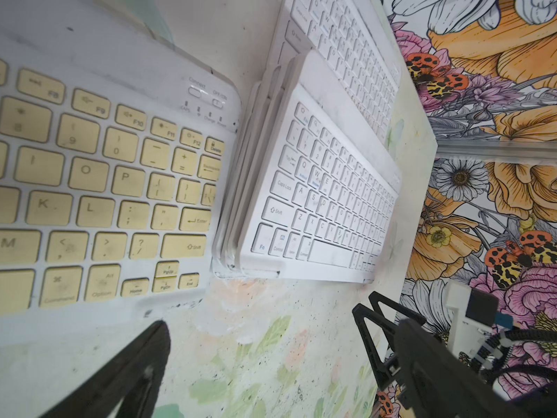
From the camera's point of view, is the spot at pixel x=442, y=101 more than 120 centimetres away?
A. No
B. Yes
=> A
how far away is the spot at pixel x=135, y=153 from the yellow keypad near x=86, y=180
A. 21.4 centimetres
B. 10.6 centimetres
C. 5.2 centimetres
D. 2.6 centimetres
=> D
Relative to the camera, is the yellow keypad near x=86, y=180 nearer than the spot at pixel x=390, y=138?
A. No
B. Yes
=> B
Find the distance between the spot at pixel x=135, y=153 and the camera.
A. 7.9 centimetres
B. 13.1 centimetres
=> B
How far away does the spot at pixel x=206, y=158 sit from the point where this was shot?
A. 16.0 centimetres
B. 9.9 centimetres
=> A
